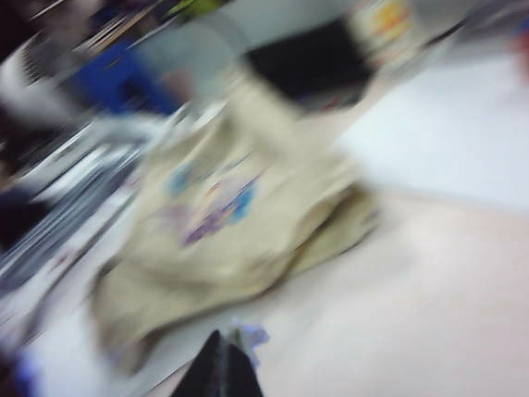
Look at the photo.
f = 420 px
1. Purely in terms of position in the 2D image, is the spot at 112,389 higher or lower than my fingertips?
lower
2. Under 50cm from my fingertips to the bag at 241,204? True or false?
true
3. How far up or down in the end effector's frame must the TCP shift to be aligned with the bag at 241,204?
19.2cm down
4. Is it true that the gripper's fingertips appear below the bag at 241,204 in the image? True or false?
true
